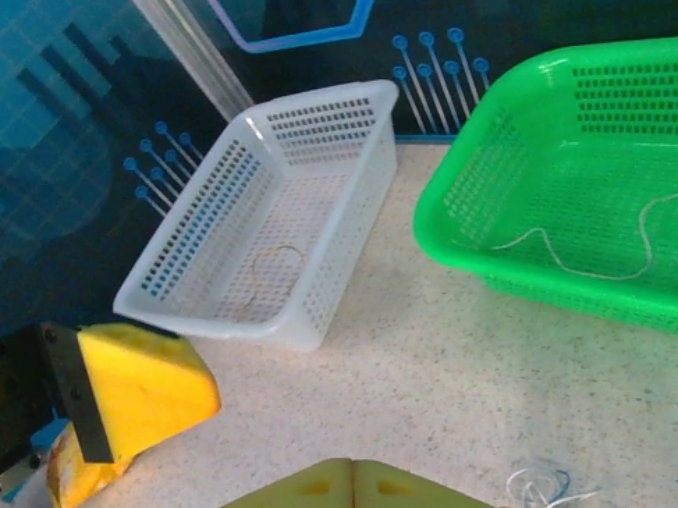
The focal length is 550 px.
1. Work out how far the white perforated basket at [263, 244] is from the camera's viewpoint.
72.4 centimetres
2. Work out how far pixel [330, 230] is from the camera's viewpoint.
51.7 centimetres
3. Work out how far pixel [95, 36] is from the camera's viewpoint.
73.0 centimetres
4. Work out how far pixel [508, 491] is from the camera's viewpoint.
39.3 centimetres
